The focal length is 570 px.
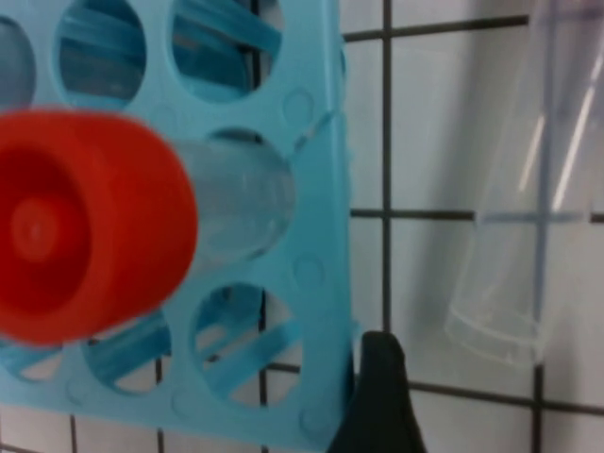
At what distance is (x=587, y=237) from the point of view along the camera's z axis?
0.15 metres

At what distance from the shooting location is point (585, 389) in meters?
0.15

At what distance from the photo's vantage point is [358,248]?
0.18 meters

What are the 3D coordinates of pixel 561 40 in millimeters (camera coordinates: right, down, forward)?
(68, -51, 153)

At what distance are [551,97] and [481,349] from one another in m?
0.07

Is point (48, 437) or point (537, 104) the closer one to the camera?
point (537, 104)

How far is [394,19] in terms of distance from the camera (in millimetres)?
170

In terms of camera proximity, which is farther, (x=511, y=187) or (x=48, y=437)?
(x=48, y=437)

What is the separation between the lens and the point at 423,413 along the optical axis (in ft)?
0.56

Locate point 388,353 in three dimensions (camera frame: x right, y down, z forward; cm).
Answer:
(1.5, 2.1, 10.0)

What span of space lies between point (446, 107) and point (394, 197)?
30mm

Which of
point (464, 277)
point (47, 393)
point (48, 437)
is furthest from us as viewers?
point (48, 437)

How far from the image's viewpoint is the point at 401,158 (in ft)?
0.56

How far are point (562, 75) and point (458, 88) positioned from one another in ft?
0.09

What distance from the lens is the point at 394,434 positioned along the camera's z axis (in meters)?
0.07

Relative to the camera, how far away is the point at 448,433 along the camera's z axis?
0.553 ft

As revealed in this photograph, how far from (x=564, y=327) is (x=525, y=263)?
0.064 ft

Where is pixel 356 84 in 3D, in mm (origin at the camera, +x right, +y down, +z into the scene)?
(16, -45, 175)

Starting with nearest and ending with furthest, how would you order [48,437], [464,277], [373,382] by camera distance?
[373,382]
[464,277]
[48,437]

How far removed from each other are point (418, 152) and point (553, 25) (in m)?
0.05

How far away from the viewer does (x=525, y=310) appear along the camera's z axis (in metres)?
0.16

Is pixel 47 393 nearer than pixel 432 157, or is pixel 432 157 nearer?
pixel 47 393

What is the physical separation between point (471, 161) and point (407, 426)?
0.10 m
